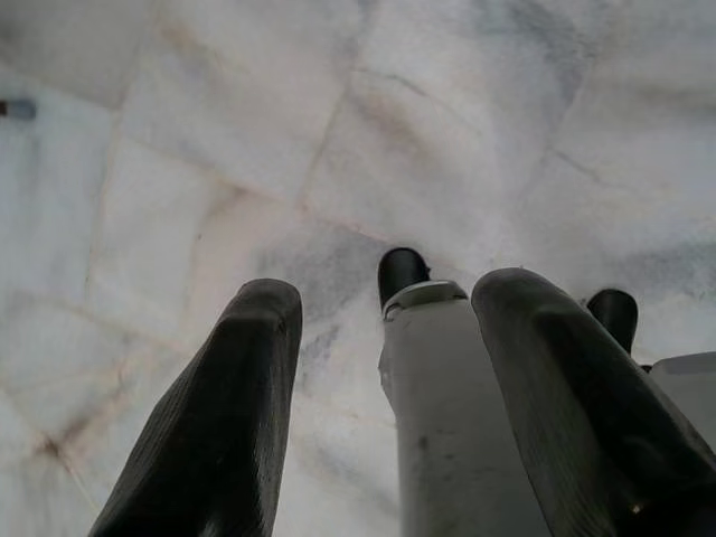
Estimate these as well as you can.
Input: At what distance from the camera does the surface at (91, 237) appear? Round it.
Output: 0.65m
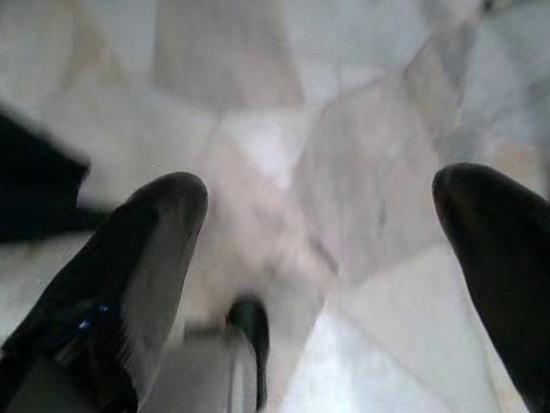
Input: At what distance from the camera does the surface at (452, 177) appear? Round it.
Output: 0.10m
